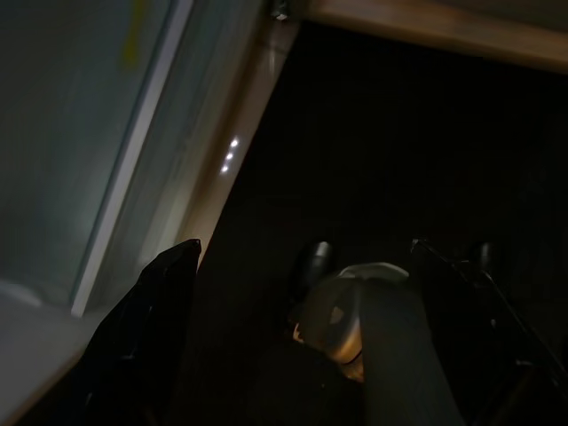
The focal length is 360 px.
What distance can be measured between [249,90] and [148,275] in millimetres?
561

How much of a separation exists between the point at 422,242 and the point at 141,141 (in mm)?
254

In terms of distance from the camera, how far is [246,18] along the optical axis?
49.6cm

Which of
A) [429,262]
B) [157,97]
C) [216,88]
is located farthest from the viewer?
[216,88]

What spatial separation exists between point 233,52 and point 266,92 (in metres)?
0.116

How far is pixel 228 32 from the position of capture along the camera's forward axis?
1.399ft

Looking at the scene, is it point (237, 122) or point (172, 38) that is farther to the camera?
point (237, 122)

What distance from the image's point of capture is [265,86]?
599mm

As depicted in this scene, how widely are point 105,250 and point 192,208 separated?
26.2 centimetres

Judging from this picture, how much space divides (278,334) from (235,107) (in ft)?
1.263

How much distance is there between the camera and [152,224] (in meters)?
0.430

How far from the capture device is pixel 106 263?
1.126 ft

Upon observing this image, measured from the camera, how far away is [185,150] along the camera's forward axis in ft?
1.441

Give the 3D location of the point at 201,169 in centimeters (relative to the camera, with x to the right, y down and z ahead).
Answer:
(-13.5, -6.9, 55.9)

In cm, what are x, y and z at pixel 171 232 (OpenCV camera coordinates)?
(-17.2, 2.9, 52.8)

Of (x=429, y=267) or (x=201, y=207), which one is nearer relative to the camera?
(x=429, y=267)

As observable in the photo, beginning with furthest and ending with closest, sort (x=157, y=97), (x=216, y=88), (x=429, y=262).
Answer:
(x=216, y=88), (x=157, y=97), (x=429, y=262)

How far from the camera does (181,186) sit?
19.39 inches

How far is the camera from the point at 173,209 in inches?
19.37

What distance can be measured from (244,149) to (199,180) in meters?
0.095

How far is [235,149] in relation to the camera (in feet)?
1.982

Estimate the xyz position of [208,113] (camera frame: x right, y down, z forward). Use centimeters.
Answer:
(-10.6, -13.2, 47.4)
